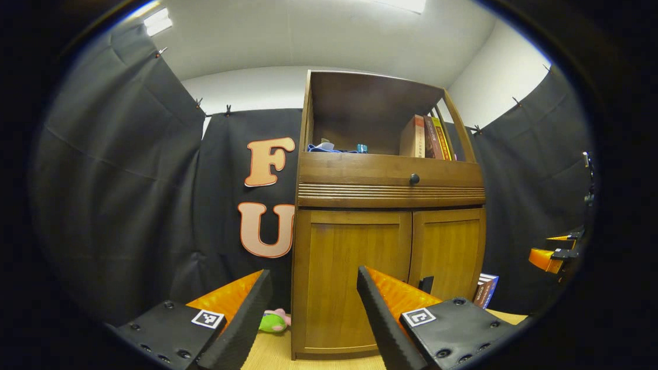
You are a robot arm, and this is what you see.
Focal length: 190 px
Tell me how far into the scene the spot at [407, 61] sits, measured from the camera. In cm, please. Just the number. 175
100 cm: is the spot at [366, 106] farther than that from the camera? (Y/N) N
Quick one: the spot at [177, 80] nearer the lens than the spot at [351, 65]? (Y/N) Y
Tell me how far into the scene the spot at [354, 188] sits, measured from the camera. In cm, please. Just the number. 43
Please give distance of the spot at [177, 80] from the spot at [246, 69]. In cm, please. Just the number. 157
Compute the norm of the vector from the spot at [351, 65] to the spot at [334, 137]. In cm, please. Just the number. 179
Length of the straight line joining the spot at [366, 106] and the spot at [354, 188] (cm)? Just the number. 64
